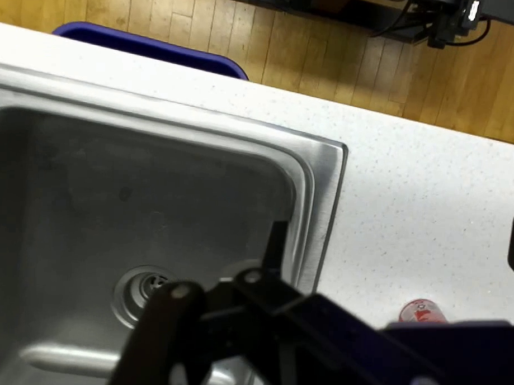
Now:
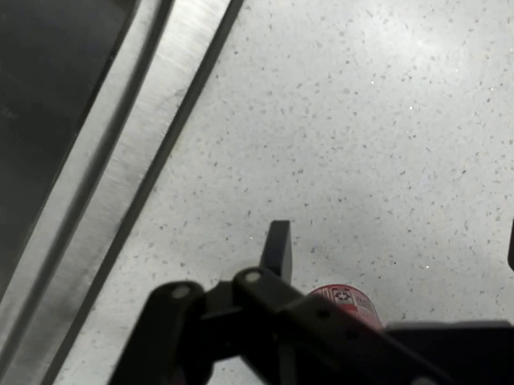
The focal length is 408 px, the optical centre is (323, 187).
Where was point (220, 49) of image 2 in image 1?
[335, 212]
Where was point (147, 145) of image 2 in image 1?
[314, 262]
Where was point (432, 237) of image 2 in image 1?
[458, 264]
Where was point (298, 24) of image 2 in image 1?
[368, 190]
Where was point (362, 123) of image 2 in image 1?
[408, 223]
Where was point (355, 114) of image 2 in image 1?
[404, 220]
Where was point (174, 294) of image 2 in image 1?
on the gripper
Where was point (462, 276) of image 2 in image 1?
[479, 278]
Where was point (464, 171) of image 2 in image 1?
[465, 229]
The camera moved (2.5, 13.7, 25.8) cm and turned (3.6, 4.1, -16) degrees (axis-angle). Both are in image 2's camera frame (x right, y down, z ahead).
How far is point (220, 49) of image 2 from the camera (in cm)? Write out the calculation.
Same point in image 1: (335, 212)
Lens distortion: small
Corrected for the turn = (335, 212) rotated by (-3.6, -4.1, 16) degrees = (295, 236)
Shift in y = 236 - 49 = 187 px
Pixels from centre = 236 - 187 = 49 px
Depth = (focal length · move down - pixels from centre · move ahead) / shift = (408 · 13.7 - 49 · 25.8) / 187 = (5589.6 - 1264.2) / 187 = 4325.4 / 187 = 23.1 cm
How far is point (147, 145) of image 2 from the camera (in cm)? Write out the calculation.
Same point in image 1: (314, 262)
Lens distortion: small
Corrected for the turn = (314, 262) rotated by (-3.6, -4.1, 16) degrees = (260, 279)
Shift in y = 279 - 145 = 134 px
Pixels from centre = 279 - 187 = 92 px
Depth = (focal length · move down - pixels from centre · move ahead) / shift = (408 · 13.7 - 92 · 25.8) / 134 = (5589.6 - 2373.6) / 134 = 3216 / 134 = 24.0 cm
